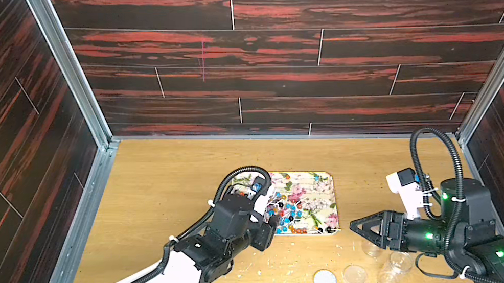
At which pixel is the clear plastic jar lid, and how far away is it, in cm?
(354, 276), 92.6 cm
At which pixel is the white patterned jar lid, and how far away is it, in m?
(325, 282), 0.907 m
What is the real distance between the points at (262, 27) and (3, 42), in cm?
57.2
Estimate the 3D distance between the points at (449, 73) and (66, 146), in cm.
109.7
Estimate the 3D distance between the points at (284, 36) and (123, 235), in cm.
67.3
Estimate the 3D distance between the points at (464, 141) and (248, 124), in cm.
71.9
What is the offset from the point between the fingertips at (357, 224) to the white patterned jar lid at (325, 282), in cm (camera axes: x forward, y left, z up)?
18.7, 3.1, -16.5
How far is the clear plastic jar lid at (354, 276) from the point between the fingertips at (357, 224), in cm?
26.2
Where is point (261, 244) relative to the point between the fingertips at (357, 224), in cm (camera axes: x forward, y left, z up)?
4.0, 18.3, -4.7
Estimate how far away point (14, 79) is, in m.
0.826
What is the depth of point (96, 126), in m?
1.188
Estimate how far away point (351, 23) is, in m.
0.929
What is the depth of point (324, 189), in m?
1.086
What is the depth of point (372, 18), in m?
0.920
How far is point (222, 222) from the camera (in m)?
0.631
